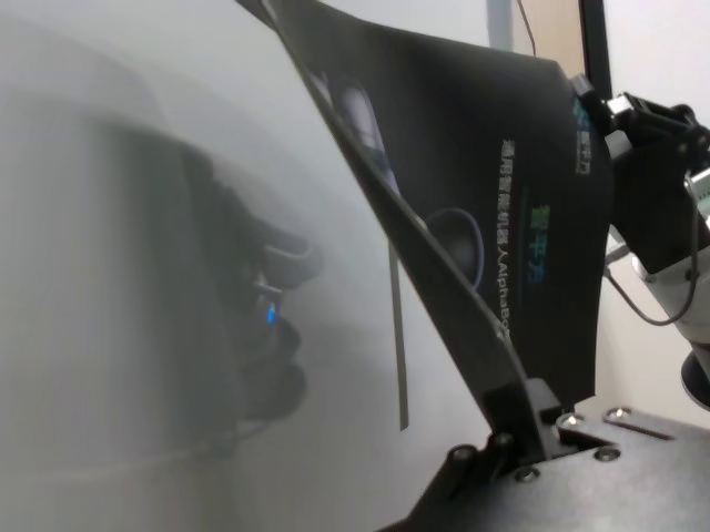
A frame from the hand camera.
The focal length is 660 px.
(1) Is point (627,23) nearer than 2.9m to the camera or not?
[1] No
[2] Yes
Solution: [2]
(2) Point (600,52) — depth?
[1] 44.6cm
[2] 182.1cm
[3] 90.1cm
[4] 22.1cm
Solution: [2]
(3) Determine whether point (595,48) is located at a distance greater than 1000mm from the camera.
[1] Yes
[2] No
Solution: [1]
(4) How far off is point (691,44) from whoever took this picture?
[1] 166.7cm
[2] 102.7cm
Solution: [1]
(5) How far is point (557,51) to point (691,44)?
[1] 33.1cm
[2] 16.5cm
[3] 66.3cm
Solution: [1]
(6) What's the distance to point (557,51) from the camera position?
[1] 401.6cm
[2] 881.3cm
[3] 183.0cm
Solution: [3]
